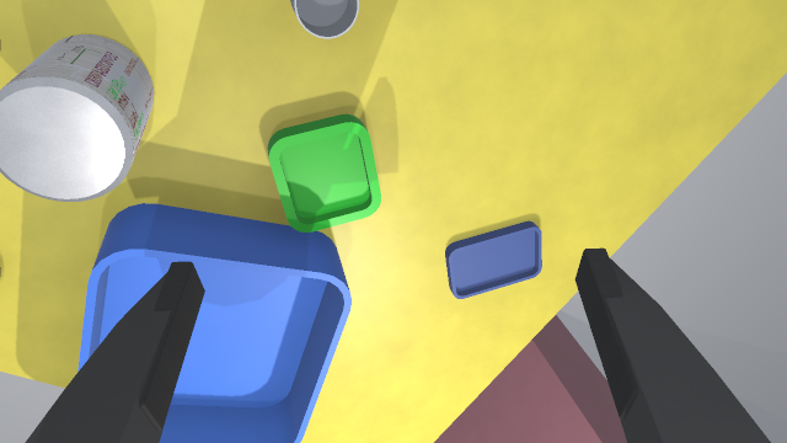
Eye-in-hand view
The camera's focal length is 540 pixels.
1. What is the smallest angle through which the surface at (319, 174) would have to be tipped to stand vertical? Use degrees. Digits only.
90
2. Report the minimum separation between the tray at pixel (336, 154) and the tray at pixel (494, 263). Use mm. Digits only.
98
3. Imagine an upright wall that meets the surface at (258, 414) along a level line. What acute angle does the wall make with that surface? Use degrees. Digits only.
1
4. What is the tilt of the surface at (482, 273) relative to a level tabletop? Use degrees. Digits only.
0
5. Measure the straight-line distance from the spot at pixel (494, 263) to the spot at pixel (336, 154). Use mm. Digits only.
214
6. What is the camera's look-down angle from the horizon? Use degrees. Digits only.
56
